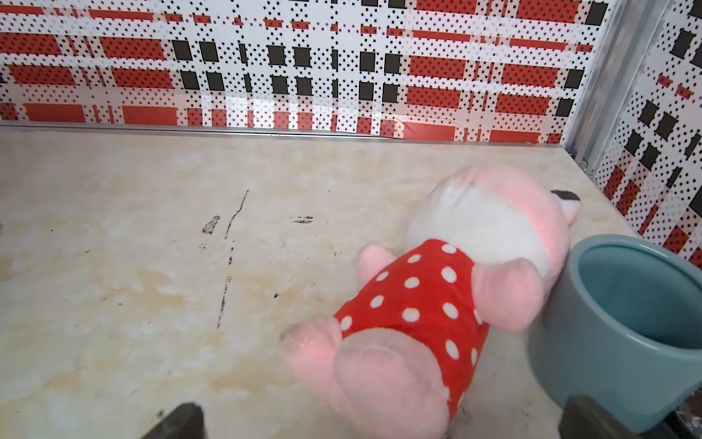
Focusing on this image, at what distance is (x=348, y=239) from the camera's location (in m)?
0.334

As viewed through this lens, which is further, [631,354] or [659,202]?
[659,202]

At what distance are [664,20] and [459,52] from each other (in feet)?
0.663

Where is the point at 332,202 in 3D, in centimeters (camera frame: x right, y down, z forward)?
(-1.6, -1.6, 38.2)

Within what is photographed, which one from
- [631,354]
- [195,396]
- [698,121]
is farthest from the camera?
[698,121]

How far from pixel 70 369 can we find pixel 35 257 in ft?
0.410

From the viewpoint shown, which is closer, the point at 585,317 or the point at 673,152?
the point at 585,317

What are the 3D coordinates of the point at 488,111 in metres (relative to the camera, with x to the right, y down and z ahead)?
(0.177, -0.129, 0.462)

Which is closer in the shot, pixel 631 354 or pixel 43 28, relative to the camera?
pixel 631 354

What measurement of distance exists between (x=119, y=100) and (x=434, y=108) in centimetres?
39.0

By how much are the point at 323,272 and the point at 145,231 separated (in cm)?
16.4

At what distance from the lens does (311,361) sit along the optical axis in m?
0.183

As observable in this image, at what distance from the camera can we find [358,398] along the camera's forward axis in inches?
5.92

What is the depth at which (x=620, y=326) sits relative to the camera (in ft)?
0.536

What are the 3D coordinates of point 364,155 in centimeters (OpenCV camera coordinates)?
(2.0, -7.5, 46.5)

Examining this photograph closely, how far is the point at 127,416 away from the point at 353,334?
0.140 metres

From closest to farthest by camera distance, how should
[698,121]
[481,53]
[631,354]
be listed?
[631,354] < [698,121] < [481,53]

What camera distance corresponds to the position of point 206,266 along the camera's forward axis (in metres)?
0.302

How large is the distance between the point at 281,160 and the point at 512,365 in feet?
1.066

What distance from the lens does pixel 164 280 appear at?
290mm

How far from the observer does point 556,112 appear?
0.459 metres

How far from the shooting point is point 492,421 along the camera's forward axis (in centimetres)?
20.4

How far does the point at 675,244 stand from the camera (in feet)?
1.091
